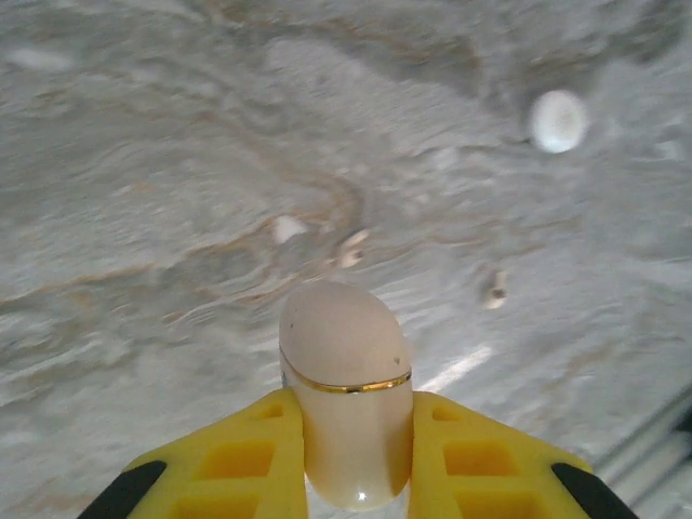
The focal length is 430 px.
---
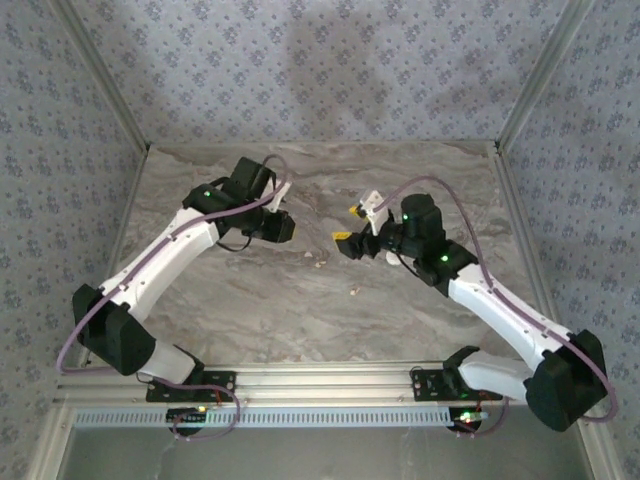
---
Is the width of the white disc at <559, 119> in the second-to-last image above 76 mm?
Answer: No.
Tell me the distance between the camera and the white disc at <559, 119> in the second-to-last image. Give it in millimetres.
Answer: 333
